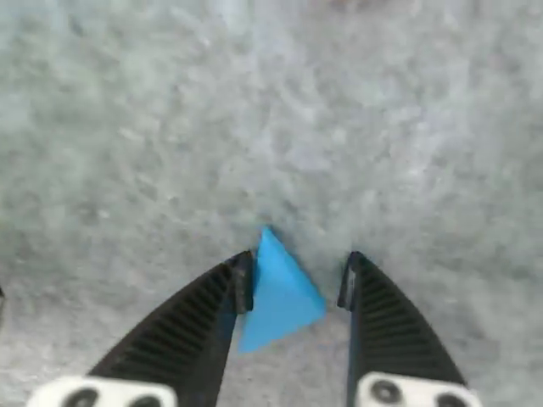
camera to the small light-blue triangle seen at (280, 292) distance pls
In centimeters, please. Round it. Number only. 13
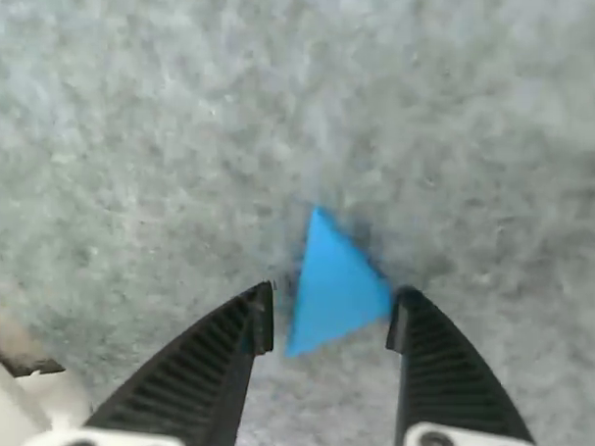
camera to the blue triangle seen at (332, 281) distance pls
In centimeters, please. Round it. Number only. 13
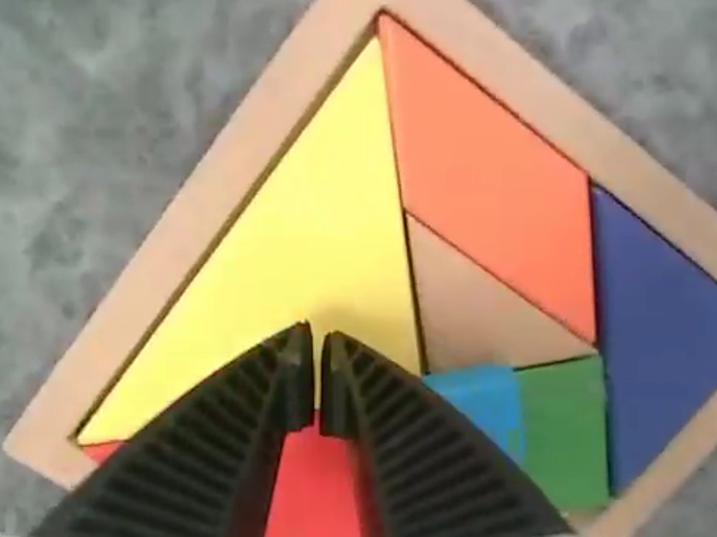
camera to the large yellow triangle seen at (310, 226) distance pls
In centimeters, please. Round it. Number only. 13
